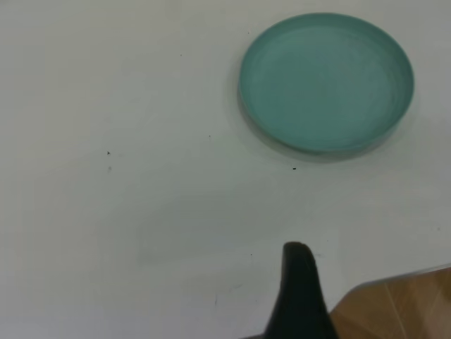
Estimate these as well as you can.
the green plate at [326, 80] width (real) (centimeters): 20
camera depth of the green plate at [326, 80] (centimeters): 51
